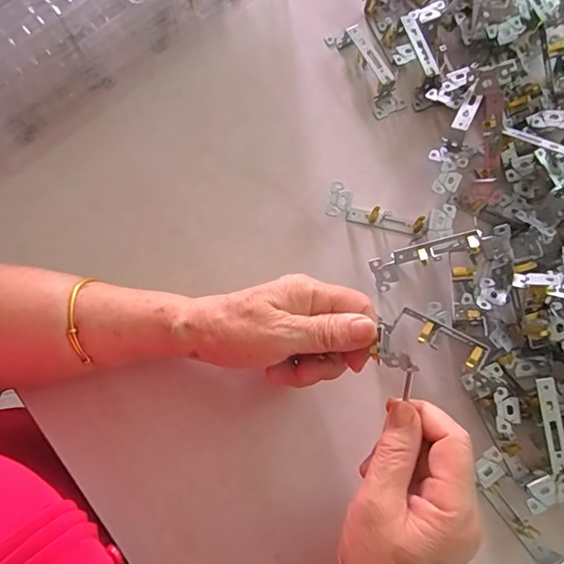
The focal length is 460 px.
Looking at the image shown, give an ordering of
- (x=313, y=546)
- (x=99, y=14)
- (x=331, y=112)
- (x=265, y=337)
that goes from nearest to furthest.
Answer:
1. (x=265, y=337)
2. (x=313, y=546)
3. (x=99, y=14)
4. (x=331, y=112)

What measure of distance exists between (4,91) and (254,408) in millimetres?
326

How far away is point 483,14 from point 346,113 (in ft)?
0.471

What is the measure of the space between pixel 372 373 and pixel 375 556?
0.143m

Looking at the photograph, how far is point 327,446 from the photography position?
0.352 metres

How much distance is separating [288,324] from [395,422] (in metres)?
0.090

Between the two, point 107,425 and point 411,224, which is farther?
point 411,224

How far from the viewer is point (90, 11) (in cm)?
37.5

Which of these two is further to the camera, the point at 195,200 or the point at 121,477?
the point at 195,200

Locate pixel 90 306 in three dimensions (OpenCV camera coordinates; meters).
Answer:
(-0.134, 0.017, 0.313)

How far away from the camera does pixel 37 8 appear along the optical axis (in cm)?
36.5

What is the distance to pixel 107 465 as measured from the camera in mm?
344

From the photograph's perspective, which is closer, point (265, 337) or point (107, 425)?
point (265, 337)

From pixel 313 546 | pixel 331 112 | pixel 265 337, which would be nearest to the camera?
pixel 265 337

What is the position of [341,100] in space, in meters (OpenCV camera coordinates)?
(0.058, -0.177, 0.456)

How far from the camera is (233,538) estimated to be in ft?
1.099

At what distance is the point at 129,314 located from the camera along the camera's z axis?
0.309 meters

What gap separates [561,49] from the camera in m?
0.447

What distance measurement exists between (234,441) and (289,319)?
128mm

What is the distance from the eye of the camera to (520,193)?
403 millimetres

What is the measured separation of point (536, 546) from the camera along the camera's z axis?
0.339 meters

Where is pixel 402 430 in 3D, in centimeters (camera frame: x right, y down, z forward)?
(7.3, 9.1, 27.6)

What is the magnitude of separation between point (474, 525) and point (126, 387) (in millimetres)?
257
